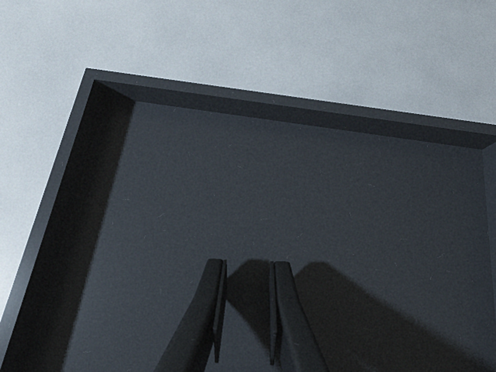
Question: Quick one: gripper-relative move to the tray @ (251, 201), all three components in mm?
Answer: 0 mm right, 17 mm up and 29 mm forward

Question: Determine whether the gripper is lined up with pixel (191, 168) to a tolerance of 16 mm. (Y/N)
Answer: N

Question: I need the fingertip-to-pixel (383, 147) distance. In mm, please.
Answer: Approximately 90 mm

